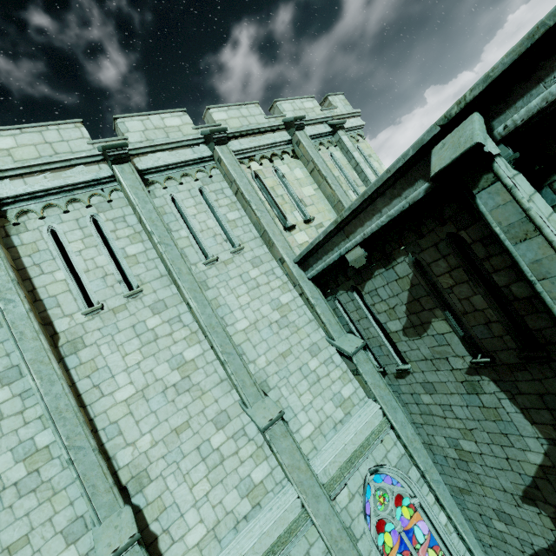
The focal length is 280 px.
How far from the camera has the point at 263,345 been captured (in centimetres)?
787

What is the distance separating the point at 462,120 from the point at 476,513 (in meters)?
9.30

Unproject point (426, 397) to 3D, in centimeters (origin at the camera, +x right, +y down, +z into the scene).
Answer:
(386, 311, 725)

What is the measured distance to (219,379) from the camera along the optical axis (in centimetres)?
711

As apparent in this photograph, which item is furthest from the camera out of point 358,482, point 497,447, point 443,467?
point 443,467

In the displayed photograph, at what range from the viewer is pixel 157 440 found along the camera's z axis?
6.16 m

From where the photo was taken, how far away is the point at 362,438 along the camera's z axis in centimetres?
747

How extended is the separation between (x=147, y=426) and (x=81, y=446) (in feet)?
3.97

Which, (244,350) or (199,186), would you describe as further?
(199,186)

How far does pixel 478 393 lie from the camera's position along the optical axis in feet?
19.8

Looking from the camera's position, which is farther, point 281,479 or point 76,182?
point 76,182

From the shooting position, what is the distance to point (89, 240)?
23.9ft

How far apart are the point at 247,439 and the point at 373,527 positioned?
4.04m

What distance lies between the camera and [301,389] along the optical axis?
7.70 metres

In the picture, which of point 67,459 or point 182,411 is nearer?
point 67,459

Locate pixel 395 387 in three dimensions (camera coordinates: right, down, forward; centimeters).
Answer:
(339, 314, 802)

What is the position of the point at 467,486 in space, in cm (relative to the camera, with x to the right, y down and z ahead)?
(486, 533, 712)

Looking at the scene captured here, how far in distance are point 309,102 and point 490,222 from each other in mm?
11338

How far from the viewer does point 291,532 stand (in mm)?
6066

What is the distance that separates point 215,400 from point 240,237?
486cm

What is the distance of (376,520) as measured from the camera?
7219 millimetres

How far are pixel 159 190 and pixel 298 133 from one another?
6.03 meters

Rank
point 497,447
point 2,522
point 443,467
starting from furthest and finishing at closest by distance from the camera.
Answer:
1. point 443,467
2. point 497,447
3. point 2,522
